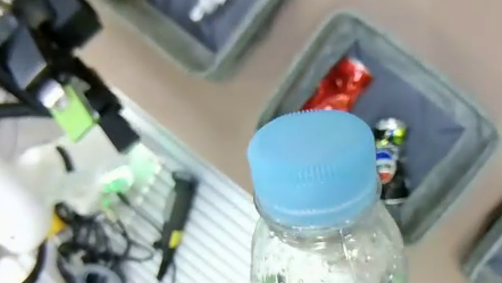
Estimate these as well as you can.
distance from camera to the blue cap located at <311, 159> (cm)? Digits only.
9.0

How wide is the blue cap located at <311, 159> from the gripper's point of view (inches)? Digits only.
1.1

